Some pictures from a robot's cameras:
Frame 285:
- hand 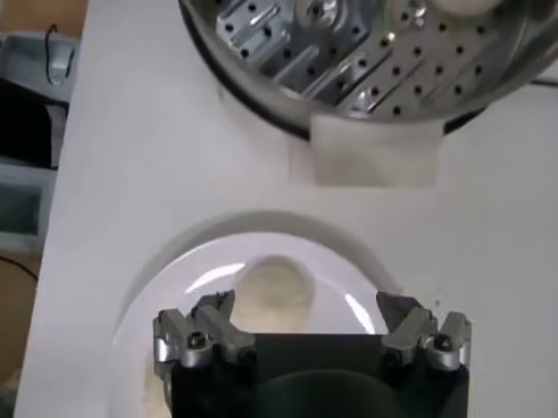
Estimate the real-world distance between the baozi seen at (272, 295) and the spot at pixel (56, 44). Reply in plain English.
I'd say 1009 millimeters.
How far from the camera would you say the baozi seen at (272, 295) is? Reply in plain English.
About 374 millimeters.
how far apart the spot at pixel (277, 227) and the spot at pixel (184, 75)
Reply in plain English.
My estimate is 212 millimeters.
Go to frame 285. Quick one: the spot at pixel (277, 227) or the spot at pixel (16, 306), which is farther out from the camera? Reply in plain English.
The farther one is the spot at pixel (16, 306).
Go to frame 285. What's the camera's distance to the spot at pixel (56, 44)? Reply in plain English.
The depth is 1011 millimeters.
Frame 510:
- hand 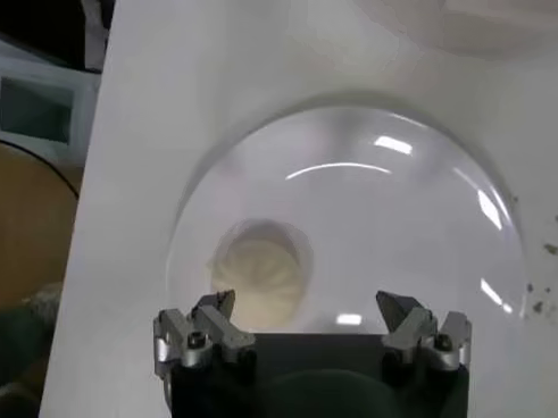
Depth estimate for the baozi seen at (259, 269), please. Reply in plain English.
Around 300 millimeters.
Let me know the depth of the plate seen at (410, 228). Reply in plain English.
342 millimeters.
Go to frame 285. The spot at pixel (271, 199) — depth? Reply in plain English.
It's roughly 433 millimeters from the lens.
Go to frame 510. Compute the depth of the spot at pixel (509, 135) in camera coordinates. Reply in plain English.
The spot at pixel (509, 135) sits about 346 millimeters away.
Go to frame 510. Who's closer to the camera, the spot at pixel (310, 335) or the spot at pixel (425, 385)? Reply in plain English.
The spot at pixel (425, 385) is closer.
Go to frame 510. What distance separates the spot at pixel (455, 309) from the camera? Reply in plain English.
About 340 millimeters from the camera.
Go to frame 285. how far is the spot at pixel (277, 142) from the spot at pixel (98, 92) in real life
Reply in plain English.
Approximately 218 millimeters.
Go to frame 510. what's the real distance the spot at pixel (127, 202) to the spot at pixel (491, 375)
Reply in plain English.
About 373 millimeters.
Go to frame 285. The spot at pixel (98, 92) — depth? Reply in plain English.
I'd estimate 445 millimeters.
